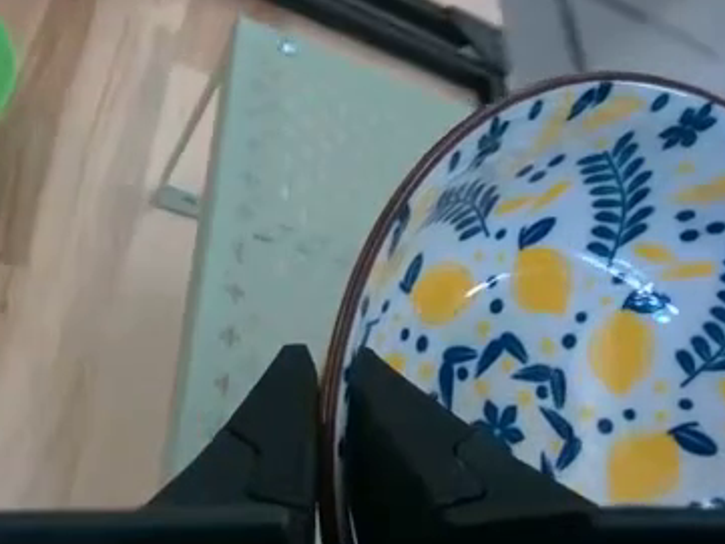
What is the distance between the camera and the yellow-floral bowl at (623, 300)? I need it in cm. Round it.
Around 18 centimeters.
If I'm looking through this camera, how far away is point (89, 298)? I need it in cm. Round it.
The depth is 32 centimeters.
Which is closer: point (33, 149), point (77, 474)?
That would be point (77, 474).
What's the length of the vector from point (33, 149) to point (711, 15)? I need it in cm. Round it.
Roughly 397 centimeters.
Camera distance of point (340, 181)? I need it in cm. Round it.
Roughly 26 centimeters.
Camera-wise, point (185, 462) or point (711, 15), which is closer?
Point (185, 462) is nearer.
